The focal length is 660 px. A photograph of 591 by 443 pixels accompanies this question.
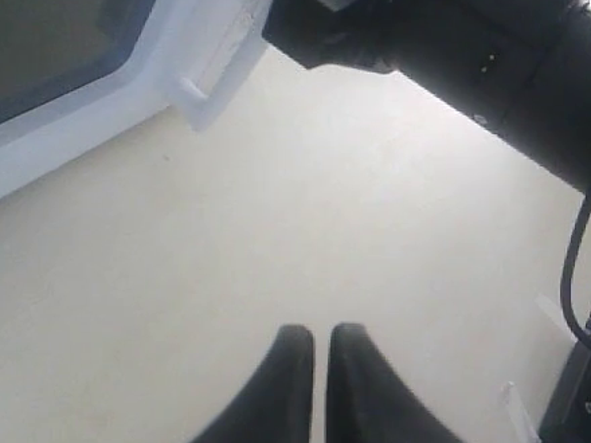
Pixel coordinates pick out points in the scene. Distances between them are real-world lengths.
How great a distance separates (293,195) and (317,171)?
0.038m

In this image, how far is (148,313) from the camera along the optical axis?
41.1 centimetres

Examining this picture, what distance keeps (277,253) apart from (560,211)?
338 mm

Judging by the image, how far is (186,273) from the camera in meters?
0.436

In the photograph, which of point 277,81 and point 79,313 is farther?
point 277,81

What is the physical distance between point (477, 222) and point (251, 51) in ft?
0.958

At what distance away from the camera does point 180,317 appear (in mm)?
418

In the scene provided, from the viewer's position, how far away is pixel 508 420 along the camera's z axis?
49.3 cm

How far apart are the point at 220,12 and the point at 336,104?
8.73 inches

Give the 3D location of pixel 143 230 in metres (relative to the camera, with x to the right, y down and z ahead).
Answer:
(-0.099, 0.006, 0.439)

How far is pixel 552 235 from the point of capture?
633mm

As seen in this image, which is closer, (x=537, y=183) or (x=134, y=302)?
(x=134, y=302)

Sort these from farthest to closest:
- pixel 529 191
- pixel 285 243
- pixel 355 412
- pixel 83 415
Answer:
pixel 529 191, pixel 285 243, pixel 83 415, pixel 355 412

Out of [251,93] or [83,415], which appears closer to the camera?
[83,415]

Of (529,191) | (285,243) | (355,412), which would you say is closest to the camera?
(355,412)

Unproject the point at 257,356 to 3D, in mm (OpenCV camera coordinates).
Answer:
(-24, 87, 427)

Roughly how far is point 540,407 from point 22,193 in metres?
0.407

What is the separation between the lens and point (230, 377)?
412 millimetres

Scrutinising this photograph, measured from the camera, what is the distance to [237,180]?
49.4 centimetres

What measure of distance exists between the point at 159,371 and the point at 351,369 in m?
0.315

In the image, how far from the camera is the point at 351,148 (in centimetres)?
56.6

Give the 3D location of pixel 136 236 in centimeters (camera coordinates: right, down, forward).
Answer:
(-10.2, 1.0, 43.4)

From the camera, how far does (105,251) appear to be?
1.376 feet
